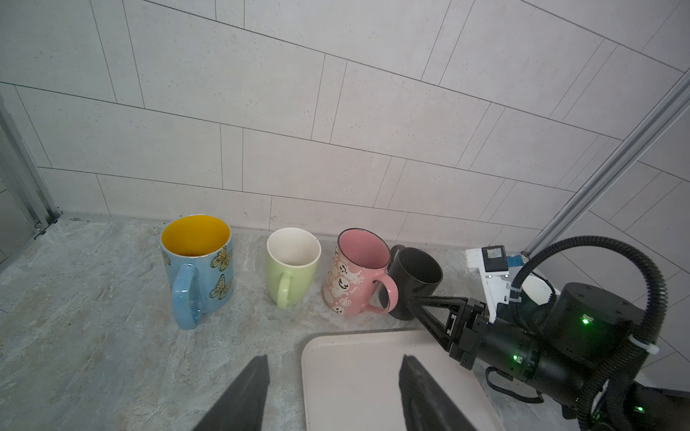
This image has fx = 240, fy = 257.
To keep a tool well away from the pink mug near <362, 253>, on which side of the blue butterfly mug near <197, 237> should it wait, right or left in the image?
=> left
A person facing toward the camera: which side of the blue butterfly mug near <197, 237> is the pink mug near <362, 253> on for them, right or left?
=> left
